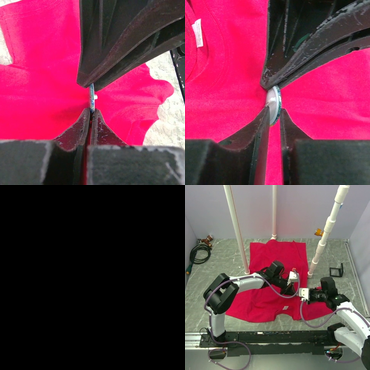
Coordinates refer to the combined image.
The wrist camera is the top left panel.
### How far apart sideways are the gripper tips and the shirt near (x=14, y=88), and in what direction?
Roughly 4.0 in left.

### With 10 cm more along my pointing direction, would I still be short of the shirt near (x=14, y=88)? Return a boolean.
False

